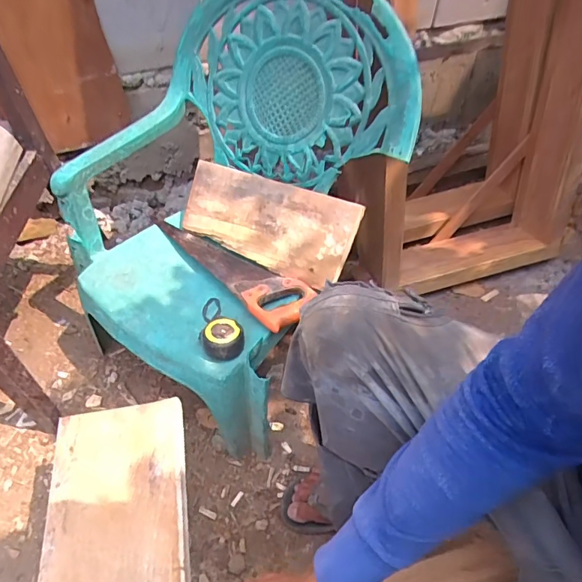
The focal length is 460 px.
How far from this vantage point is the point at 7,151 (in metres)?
0.817

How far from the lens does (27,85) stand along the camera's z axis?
103.1 centimetres

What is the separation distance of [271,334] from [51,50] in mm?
803

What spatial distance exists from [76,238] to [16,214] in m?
0.107

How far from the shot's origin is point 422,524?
395 mm

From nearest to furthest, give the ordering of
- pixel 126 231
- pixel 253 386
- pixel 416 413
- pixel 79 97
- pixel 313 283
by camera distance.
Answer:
pixel 416 413 → pixel 253 386 → pixel 313 283 → pixel 79 97 → pixel 126 231

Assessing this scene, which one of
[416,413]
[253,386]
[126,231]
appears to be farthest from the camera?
[126,231]

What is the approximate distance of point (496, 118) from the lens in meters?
1.157

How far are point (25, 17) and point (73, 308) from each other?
2.087ft

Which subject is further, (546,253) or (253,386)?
(546,253)

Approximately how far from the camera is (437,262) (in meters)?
1.104

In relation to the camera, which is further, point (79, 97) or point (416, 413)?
point (79, 97)

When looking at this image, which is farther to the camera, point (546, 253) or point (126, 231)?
point (126, 231)

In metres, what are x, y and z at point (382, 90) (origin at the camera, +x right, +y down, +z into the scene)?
(0.145, -0.316, 0.725)

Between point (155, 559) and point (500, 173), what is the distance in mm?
1040

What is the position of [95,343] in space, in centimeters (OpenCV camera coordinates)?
(-44.0, 11.9, 103.1)

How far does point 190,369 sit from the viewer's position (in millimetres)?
763

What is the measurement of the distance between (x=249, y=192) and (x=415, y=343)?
20.66 inches

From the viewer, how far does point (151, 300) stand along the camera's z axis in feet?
2.823

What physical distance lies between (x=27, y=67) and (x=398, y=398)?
41.47 inches

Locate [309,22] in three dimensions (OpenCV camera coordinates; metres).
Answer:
(0.030, -0.444, 0.752)

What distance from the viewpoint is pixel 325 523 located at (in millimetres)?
814

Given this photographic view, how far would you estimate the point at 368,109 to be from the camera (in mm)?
765
